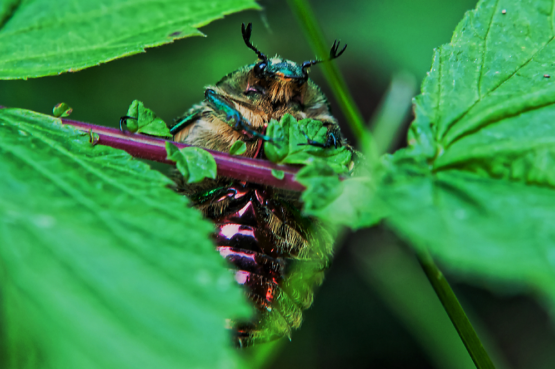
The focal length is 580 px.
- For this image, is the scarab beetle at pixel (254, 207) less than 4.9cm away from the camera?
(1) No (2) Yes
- (2) Yes
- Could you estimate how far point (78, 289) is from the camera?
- 2.4cm
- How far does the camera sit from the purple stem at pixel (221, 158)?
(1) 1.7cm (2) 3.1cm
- (2) 3.1cm
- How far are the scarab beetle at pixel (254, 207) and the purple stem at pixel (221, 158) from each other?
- 0.6cm
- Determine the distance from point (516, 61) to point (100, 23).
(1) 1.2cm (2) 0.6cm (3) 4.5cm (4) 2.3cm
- (4) 2.3cm
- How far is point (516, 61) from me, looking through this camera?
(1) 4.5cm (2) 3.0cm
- (2) 3.0cm
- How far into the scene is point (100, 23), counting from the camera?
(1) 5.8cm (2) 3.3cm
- (2) 3.3cm
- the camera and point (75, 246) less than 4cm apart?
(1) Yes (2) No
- (1) Yes
